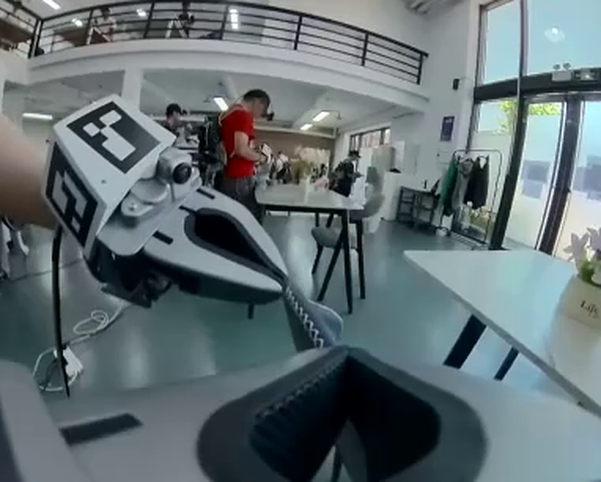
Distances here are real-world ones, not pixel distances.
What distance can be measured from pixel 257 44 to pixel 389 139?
3.232m

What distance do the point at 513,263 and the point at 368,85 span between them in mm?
4135

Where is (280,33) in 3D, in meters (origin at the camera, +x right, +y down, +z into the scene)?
(-0.499, -3.411, 3.240)

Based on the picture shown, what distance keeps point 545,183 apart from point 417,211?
2.177 m

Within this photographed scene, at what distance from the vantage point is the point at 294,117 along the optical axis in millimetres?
4808

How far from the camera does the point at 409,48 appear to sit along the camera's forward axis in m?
3.411

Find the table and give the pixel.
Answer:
(571, 344)

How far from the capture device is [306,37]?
129.29 inches

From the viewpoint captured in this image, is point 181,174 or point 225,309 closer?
point 181,174

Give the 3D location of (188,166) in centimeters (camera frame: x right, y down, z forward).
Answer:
(-9.1, -5.8, 18.2)

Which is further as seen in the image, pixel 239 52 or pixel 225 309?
pixel 239 52

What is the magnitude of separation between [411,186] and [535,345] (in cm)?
443.8

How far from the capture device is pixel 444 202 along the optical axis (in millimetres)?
3207

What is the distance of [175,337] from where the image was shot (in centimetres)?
129.7

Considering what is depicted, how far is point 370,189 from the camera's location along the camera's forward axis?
15.126 ft

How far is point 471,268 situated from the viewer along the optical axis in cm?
50.5

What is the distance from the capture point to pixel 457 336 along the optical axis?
50.21 inches

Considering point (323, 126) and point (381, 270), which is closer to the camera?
point (381, 270)
